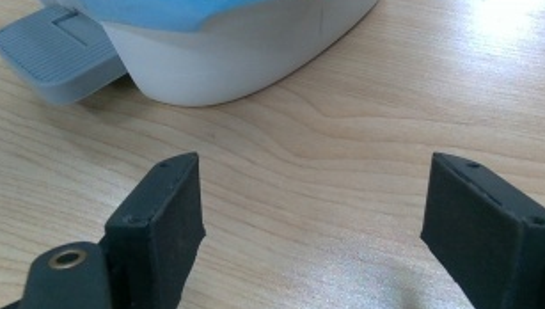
Of the spot at (18, 95) and the spot at (137, 176), the more remote from the camera is the spot at (18, 95).
From where the picture was taken, the spot at (222, 47) is about 149 mm away.
Relative to the camera, the spot at (357, 222) sits at a depth of 135 mm.
Compared with the spot at (22, 240), the spot at (389, 100) is farther from the lens by 27 mm.
